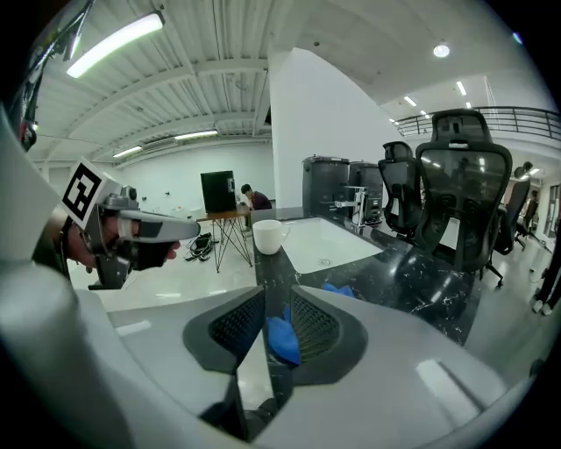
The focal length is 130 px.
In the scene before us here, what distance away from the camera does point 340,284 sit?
0.769ft

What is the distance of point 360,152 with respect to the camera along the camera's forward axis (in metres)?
2.020

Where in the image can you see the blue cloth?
(280, 338)

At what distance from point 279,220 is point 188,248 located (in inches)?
91.75

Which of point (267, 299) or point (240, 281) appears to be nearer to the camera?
point (267, 299)

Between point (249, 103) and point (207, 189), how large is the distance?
2414mm

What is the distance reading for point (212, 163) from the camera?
3.785 meters

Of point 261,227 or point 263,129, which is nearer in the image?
point 261,227

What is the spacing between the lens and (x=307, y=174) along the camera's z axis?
1.575m

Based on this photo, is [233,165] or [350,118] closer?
[350,118]

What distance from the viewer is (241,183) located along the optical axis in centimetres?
417.8

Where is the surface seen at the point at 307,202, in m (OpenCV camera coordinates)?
(0.349, -0.262, 1.669)

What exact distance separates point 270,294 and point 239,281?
4.922 feet

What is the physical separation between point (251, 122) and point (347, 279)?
13.820 ft

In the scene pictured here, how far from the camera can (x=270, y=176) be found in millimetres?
4328

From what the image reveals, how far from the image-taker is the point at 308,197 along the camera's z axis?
164.2 centimetres

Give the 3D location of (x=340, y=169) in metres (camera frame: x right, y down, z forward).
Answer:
(0.749, -0.655, 1.493)

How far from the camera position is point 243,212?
5.072 ft
